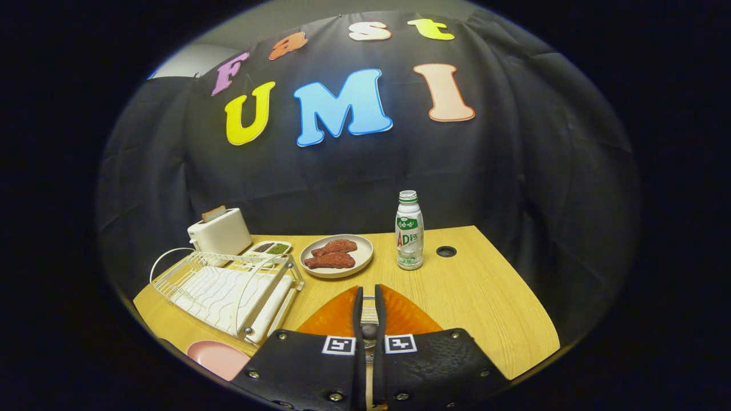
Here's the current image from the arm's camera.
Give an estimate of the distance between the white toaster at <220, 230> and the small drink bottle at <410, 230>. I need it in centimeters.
roughly 56.5 centimeters
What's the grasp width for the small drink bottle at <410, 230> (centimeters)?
5.9 centimeters, roughly.
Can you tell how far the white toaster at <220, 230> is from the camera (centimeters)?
Depth: 45.1 centimeters.
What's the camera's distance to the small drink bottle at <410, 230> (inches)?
It's 14.4 inches away.
